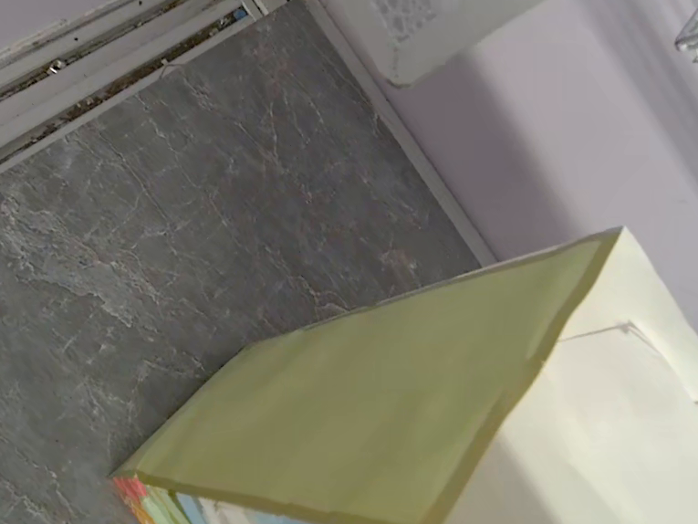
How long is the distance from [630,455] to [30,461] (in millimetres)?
285

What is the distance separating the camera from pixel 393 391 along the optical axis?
191 mm

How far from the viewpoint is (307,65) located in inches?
18.74

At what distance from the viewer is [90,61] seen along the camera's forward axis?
1.375 feet

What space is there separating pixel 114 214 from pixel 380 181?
21.1 centimetres

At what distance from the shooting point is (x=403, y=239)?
49.2 cm

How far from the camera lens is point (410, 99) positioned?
0.520 metres

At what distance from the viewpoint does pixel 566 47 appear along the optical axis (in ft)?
1.391

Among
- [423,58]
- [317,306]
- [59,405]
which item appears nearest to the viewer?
[423,58]

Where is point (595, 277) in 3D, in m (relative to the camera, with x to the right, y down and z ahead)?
(0.067, 0.004, 0.175)

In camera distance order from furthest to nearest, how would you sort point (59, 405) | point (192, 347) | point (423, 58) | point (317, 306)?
point (317, 306)
point (192, 347)
point (59, 405)
point (423, 58)

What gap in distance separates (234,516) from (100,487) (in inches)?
6.99

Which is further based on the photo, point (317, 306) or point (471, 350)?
point (317, 306)

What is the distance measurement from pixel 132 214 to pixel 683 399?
30.3cm

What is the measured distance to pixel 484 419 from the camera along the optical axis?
147 millimetres

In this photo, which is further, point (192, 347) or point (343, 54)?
point (343, 54)

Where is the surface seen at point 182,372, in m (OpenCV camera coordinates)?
(-0.103, 0.063, 0.373)

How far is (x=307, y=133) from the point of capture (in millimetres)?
463

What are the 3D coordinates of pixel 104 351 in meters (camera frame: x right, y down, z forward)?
(-0.143, 0.048, 0.350)

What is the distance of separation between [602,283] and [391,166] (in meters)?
0.319

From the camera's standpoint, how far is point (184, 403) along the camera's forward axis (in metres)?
0.349

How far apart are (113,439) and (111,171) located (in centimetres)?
15.0

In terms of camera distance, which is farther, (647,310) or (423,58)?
(647,310)
